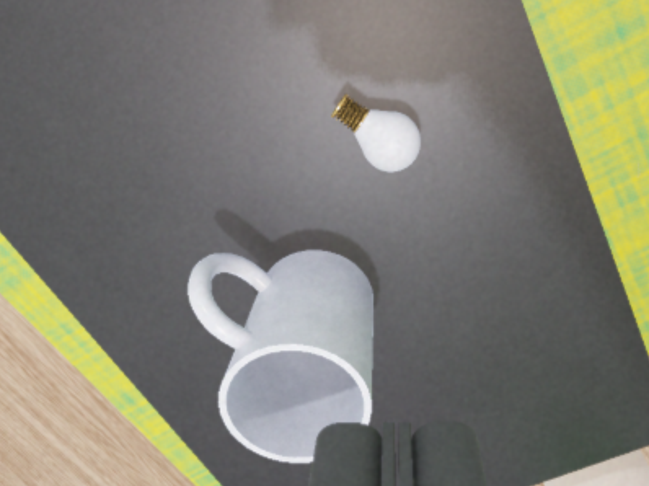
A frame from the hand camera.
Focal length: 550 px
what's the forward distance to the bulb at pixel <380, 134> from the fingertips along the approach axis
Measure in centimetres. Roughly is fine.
17
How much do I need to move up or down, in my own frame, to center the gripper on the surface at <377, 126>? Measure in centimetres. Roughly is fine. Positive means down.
-3
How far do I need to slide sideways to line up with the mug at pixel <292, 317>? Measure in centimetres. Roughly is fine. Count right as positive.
-5
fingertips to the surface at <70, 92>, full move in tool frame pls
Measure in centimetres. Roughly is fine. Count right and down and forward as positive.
-16, -4, +20
